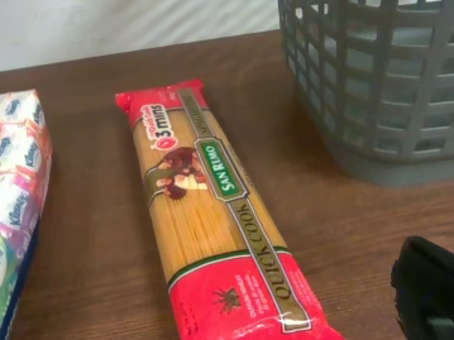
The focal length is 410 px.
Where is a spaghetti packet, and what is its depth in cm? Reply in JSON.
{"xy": [244, 301], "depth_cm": 23.3}
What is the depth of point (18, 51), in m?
0.600
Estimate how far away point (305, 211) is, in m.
0.328
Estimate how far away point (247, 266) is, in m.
0.254
